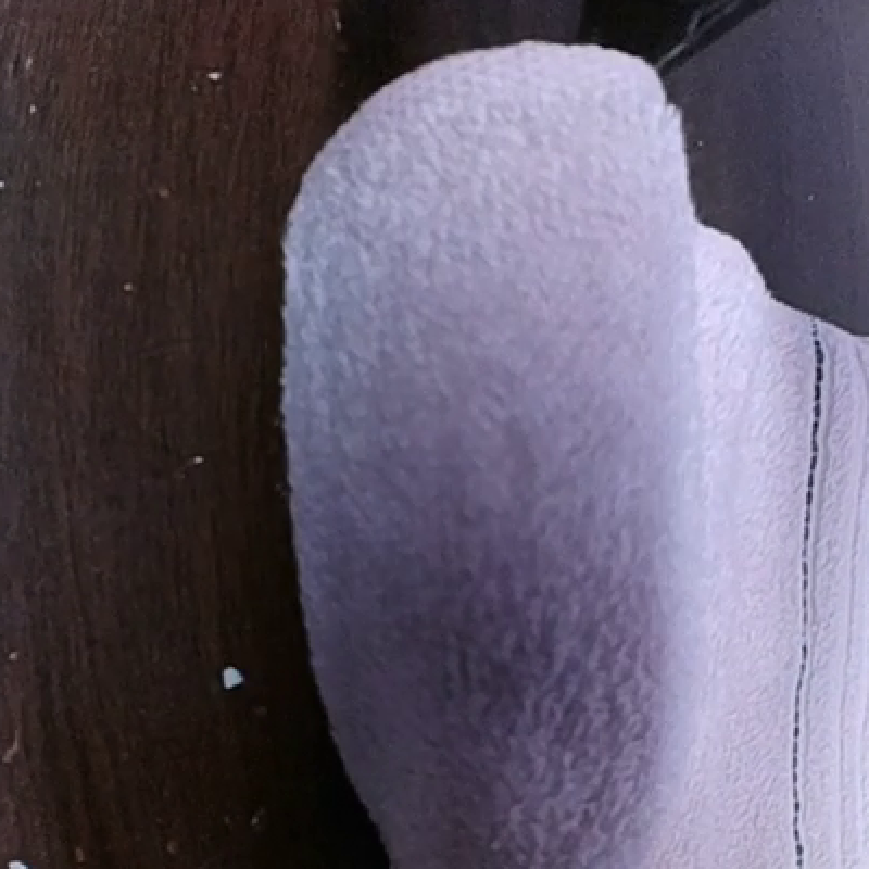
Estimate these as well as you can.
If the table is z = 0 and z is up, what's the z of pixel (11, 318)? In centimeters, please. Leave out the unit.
0.0
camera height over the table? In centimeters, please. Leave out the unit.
9.4
